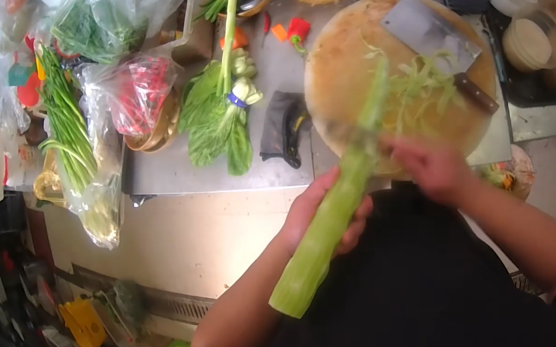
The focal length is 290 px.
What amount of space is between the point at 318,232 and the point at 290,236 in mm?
54

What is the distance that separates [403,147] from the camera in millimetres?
339

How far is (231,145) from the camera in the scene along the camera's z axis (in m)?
0.65

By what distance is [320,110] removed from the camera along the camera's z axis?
0.58 m

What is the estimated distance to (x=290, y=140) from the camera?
0.60m

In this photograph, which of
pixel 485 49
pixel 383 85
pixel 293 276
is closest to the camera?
pixel 293 276

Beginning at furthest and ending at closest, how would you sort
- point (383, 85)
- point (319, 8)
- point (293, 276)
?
point (319, 8)
point (383, 85)
point (293, 276)

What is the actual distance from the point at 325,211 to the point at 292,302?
0.11 m

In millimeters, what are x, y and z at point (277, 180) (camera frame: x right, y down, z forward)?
(-2, 16, 637)

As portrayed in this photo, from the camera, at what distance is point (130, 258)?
170.4 centimetres

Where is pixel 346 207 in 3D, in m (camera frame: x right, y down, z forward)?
(0.074, 0.038, 0.308)

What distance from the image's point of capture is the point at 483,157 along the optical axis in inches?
19.88

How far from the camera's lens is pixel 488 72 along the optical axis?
0.46 meters

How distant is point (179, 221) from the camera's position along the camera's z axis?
1641mm

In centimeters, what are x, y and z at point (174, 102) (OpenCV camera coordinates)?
(-25.4, -15.7, 63.5)

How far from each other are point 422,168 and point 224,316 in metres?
0.32

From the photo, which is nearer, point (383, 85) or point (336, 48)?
point (383, 85)

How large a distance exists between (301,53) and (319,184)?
0.39 metres

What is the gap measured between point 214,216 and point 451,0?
58.29 inches

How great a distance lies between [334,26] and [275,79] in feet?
0.60

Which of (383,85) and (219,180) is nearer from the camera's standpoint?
(383,85)

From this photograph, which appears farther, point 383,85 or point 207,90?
point 207,90

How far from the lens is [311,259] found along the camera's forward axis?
0.28 metres
